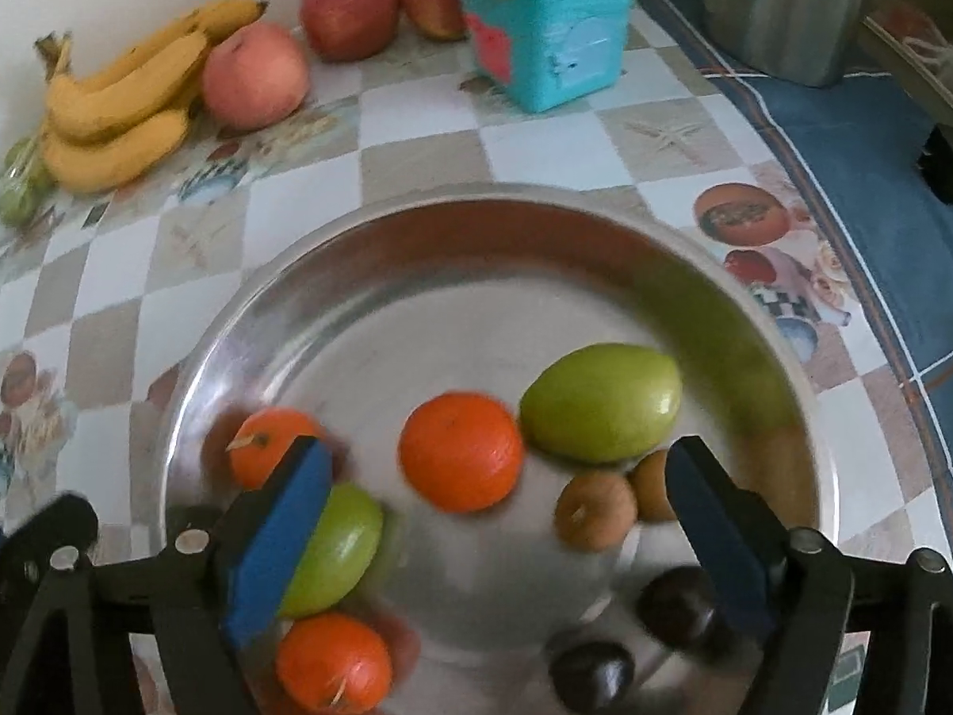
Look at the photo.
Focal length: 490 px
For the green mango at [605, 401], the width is 4.8 cm.
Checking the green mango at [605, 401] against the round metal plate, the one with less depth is the green mango.
